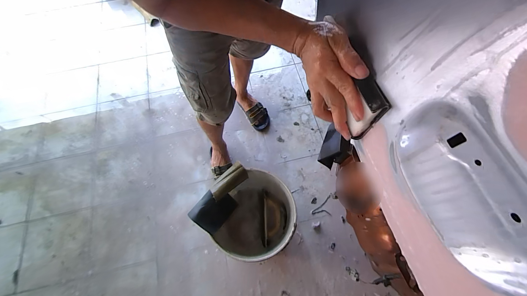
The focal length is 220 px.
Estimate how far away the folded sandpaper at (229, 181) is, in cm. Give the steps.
Endpoints: (211, 193), (244, 168)
Real size: about 14.6 cm
Size in pixels = sqrt((244 - 211)^2 + (193 - 168)^2) = 41 px
Depth = focal length * real size / size in pixels = 220 * 14.6 / 41 = 78.3 cm
